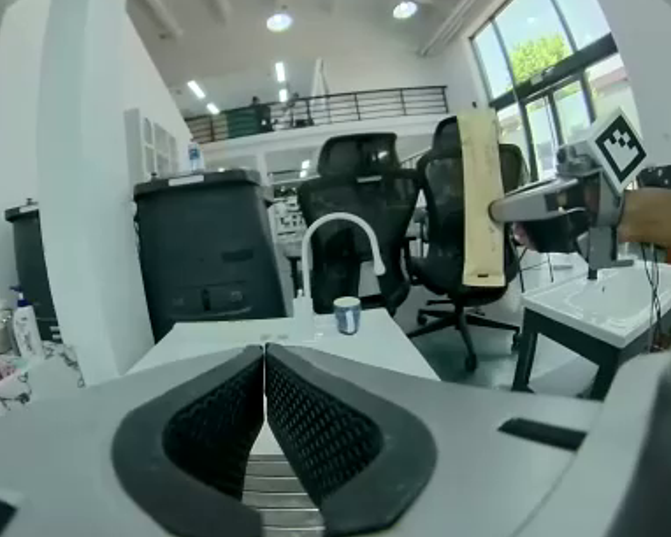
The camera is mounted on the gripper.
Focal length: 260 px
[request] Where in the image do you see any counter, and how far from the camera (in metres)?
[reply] (273, 332), 0.801 metres
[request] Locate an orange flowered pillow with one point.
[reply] not in view
